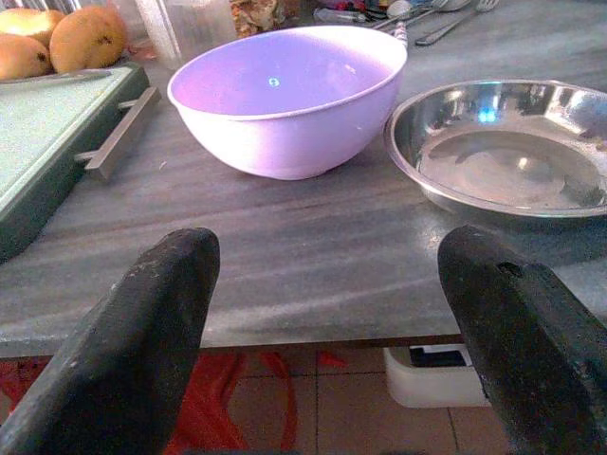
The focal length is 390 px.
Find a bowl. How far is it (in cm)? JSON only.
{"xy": [285, 96], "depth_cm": 27.5}
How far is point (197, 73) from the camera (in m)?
0.249
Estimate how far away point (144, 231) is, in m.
0.224
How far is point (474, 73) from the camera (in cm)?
32.7
